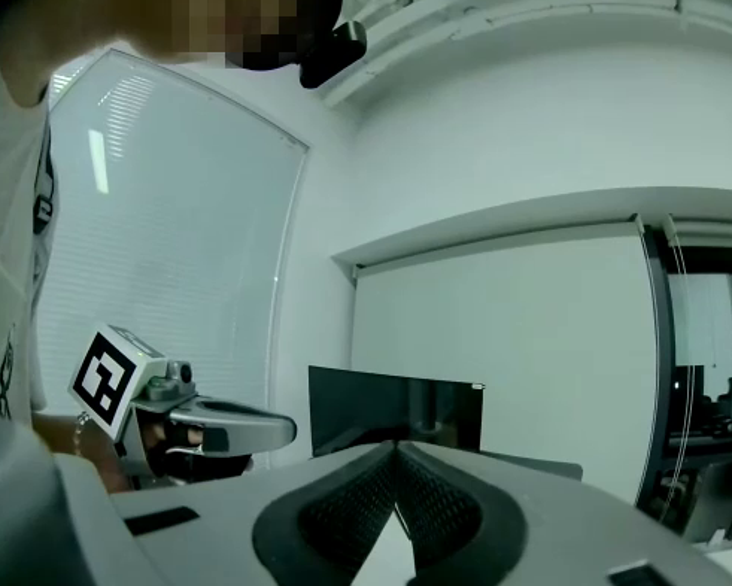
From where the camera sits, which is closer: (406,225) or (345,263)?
(406,225)

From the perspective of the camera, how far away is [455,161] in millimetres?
924

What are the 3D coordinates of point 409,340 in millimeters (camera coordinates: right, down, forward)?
(198, 218, 1007)

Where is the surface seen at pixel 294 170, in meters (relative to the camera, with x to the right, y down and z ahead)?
(-0.412, -0.700, 1.234)

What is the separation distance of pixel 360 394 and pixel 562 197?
3.160ft

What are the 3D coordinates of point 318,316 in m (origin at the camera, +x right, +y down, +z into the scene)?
(-0.256, 0.124, 1.203)

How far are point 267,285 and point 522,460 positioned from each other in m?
1.184

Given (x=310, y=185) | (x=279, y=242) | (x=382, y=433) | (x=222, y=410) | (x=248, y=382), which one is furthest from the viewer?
(x=310, y=185)

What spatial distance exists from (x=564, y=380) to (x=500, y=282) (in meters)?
0.436

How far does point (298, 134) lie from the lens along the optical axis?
1.232 m

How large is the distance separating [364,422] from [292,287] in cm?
74.6

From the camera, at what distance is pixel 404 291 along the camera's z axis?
1097mm

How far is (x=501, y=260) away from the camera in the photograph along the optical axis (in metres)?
0.818

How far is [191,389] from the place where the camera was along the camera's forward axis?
0.173 meters

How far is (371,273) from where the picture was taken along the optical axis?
4.209 feet

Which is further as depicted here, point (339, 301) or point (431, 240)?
point (339, 301)

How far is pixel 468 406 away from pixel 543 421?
403mm

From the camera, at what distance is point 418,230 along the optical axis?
970 mm

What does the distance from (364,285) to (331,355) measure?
0.435 m

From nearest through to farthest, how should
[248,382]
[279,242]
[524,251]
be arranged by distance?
[524,251] → [248,382] → [279,242]

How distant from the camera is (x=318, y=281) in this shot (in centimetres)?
123.9

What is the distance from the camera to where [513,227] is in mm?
803

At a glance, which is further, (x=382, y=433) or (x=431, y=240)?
(x=431, y=240)
